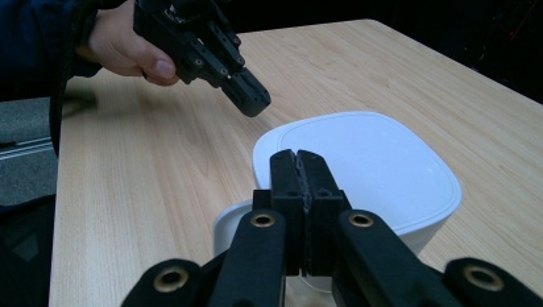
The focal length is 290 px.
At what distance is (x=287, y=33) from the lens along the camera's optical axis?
550 millimetres

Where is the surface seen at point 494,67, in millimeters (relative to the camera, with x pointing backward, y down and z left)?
(-1513, -456, -1188)

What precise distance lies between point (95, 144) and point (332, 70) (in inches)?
13.44

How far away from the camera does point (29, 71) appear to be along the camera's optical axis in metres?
0.28

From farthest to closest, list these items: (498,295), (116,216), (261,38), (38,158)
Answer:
(38,158) → (261,38) → (116,216) → (498,295)

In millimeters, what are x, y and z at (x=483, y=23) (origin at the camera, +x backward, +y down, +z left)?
(-1468, -673, -1090)

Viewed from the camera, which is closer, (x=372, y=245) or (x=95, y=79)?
(x=372, y=245)

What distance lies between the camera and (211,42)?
267 millimetres

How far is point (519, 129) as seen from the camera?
362mm

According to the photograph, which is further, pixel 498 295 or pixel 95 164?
pixel 95 164

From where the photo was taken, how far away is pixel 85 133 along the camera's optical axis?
0.31 metres

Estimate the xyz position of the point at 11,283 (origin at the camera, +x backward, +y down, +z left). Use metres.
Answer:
(-0.252, 0.116, 0.230)

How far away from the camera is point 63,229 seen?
22.6cm

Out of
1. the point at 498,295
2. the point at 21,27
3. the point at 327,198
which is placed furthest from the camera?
the point at 21,27

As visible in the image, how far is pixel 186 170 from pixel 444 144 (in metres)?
0.29

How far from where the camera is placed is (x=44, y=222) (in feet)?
0.99

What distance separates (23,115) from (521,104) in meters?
1.85

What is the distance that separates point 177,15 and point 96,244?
196mm

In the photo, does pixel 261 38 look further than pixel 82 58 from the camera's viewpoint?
Yes

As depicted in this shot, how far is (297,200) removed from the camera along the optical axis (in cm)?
7.9

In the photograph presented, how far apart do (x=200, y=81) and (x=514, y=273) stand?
391mm

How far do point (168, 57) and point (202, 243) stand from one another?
15.7 cm

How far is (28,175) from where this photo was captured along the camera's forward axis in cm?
115.9
